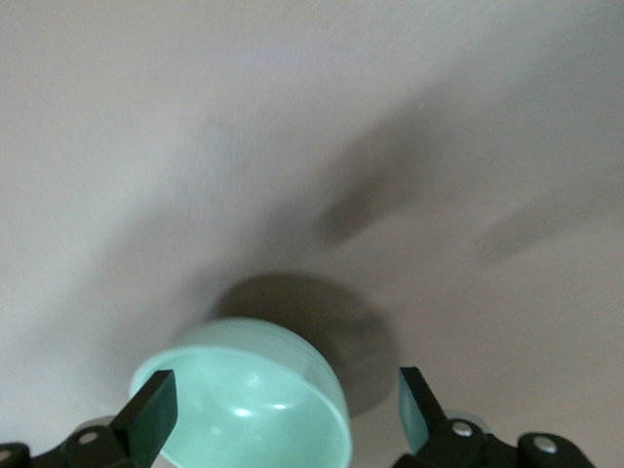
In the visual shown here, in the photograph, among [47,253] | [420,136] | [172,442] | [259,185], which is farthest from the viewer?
[47,253]

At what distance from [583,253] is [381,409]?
169mm

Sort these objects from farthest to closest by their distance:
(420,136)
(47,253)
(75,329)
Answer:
(75,329), (47,253), (420,136)

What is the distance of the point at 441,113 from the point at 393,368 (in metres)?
0.166

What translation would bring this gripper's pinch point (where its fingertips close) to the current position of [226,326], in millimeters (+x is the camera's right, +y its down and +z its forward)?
(-37, -10, 43)

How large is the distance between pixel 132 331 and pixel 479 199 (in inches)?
10.07

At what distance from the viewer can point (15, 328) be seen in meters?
0.306

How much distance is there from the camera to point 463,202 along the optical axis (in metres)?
0.191

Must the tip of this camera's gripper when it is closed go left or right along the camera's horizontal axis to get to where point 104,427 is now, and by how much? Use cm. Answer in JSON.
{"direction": "left", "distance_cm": 5.0}

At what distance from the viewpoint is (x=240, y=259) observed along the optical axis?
0.234m

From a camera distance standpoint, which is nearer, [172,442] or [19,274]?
[172,442]

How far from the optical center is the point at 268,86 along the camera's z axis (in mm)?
182

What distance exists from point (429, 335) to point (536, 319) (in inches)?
2.41

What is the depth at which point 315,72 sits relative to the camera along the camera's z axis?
6.90 inches

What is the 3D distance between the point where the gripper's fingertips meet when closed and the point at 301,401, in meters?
0.108

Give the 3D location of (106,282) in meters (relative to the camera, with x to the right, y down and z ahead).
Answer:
(-0.146, 0.033, 0.264)

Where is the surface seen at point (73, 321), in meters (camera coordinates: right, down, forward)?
(-0.187, 0.066, 0.290)

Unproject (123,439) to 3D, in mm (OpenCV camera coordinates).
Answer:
(-57, 60, 111)

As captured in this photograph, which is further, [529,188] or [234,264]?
[234,264]

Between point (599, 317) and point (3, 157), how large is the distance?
36.2cm

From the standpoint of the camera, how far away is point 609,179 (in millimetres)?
173

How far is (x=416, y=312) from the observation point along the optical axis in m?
0.229

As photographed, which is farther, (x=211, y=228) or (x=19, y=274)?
(x=19, y=274)

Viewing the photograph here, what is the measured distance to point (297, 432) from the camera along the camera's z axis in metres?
0.255

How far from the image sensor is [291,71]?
177mm

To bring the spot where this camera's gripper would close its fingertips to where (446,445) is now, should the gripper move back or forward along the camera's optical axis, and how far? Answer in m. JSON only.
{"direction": "back", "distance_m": 0.066}

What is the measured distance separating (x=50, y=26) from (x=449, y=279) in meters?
0.248
